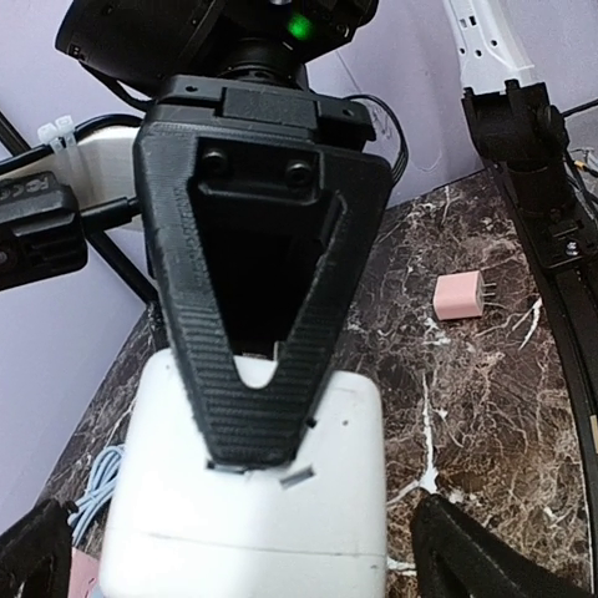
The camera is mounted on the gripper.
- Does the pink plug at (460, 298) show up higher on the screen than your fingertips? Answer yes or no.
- Yes.
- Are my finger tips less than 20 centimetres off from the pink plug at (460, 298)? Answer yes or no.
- No.
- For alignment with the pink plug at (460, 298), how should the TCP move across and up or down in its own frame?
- Right by 19.5 centimetres / down by 5.2 centimetres.
